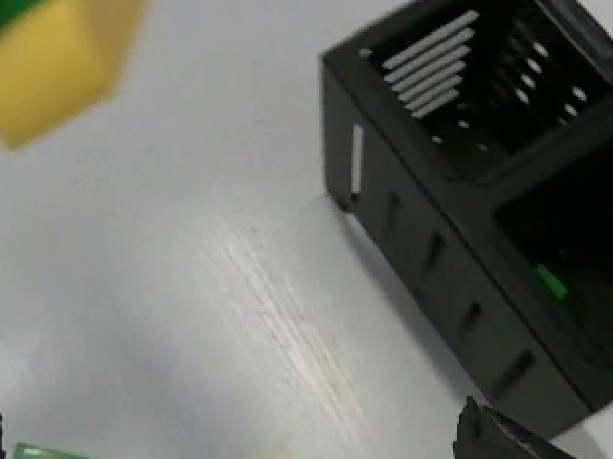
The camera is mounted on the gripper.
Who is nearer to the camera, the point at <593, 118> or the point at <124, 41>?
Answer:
Between the point at <124, 41> and the point at <593, 118>, the nearer to the camera turns out to be the point at <124, 41>.
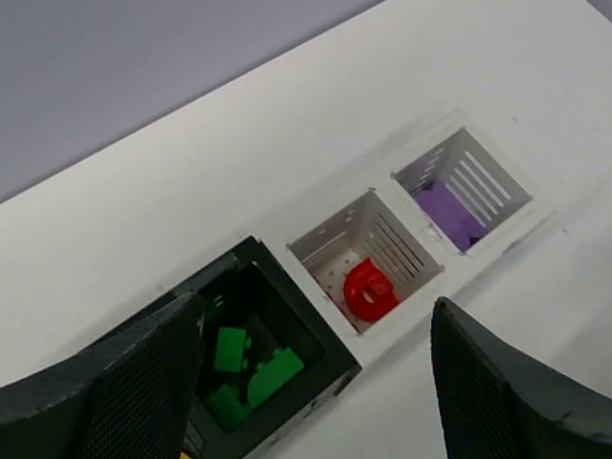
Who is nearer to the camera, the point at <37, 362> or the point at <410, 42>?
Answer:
Between the point at <410, 42> and the point at <37, 362>, the nearer to the camera turns out to be the point at <37, 362>.
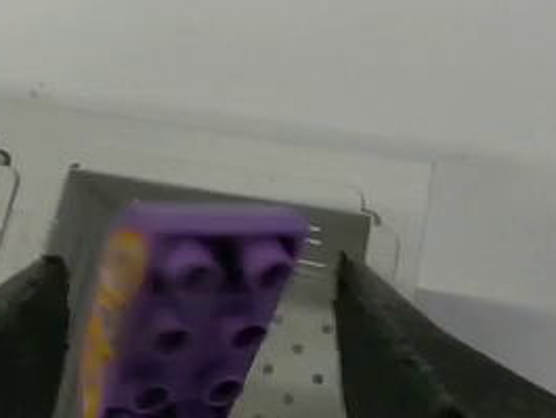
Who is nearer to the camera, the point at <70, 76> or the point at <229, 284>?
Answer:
Between the point at <229, 284> and the point at <70, 76>, the nearer to the camera turns out to be the point at <229, 284>.
